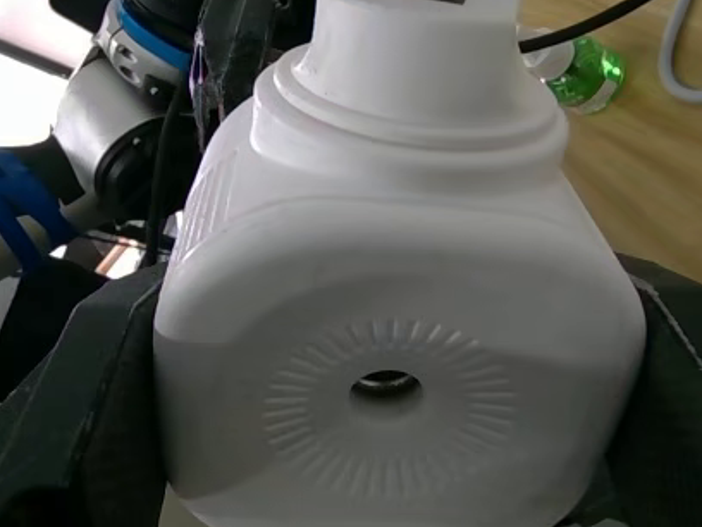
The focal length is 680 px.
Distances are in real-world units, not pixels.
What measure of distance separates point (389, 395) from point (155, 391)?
0.029 metres

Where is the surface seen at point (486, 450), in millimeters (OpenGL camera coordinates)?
(17, -23, -87)

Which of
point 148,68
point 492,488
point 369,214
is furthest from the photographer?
point 148,68

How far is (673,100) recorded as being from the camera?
400mm

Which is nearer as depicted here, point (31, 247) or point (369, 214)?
point (369, 214)

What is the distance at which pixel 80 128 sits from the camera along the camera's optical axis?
0.982ft

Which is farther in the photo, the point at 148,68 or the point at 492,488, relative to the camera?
the point at 148,68

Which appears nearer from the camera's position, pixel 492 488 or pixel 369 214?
pixel 369 214

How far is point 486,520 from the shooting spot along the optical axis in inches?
3.71

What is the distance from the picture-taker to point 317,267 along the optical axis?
69 millimetres

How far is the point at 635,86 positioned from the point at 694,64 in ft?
0.129

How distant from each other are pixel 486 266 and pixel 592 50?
0.413 m

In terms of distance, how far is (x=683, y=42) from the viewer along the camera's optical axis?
40.3 cm

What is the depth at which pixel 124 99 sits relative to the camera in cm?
29.8

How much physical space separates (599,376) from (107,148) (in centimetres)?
26.3

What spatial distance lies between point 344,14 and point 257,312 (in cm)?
3.3

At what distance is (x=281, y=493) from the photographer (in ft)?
0.296

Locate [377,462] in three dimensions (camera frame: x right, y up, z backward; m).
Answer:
(0.003, -0.025, -0.088)

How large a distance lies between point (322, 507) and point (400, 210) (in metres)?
0.045

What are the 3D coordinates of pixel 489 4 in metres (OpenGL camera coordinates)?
(0.015, 0.028, -0.072)

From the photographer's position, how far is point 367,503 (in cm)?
9.2

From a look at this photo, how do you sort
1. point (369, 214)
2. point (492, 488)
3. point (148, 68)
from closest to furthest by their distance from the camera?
point (369, 214) → point (492, 488) → point (148, 68)

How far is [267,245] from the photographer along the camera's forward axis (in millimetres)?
68
